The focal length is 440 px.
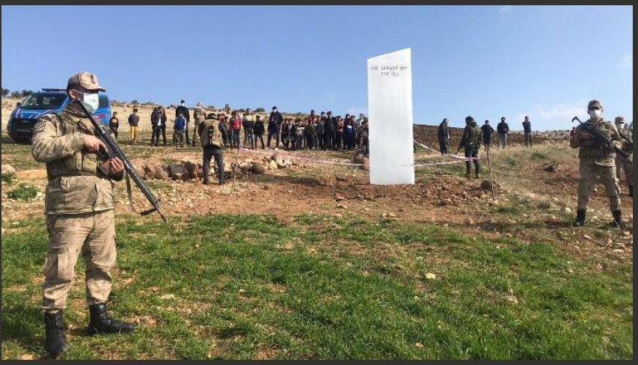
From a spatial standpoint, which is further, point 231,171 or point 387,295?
point 231,171

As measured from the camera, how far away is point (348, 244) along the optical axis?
631 cm

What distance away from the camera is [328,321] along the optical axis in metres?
3.95

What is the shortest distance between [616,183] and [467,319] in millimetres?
5066

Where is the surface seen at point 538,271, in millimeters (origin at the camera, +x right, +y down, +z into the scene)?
(2723, 1107, 5434)

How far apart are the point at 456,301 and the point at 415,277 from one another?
70 centimetres

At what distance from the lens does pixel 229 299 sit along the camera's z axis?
434cm

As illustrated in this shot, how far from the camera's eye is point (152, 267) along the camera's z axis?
5180 millimetres

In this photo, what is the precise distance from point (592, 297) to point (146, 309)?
4509mm

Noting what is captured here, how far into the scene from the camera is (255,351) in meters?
3.47

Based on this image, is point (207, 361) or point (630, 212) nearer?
point (207, 361)

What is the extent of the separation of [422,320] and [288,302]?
1290 millimetres

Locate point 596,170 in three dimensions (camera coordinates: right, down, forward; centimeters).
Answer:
(472, -21, 746)

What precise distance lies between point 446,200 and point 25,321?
306 inches

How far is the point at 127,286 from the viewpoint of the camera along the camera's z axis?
15.3 feet

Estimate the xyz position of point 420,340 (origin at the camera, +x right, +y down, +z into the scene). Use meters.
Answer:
(0.85, 1.32, 3.65)

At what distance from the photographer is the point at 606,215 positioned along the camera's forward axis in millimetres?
8680

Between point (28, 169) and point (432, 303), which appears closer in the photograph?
point (432, 303)

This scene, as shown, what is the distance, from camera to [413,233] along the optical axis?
683 cm

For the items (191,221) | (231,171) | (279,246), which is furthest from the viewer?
(231,171)

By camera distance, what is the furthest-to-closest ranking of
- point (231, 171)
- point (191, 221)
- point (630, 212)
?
point (231, 171), point (630, 212), point (191, 221)

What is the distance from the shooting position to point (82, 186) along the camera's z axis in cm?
342

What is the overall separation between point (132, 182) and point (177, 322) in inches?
315
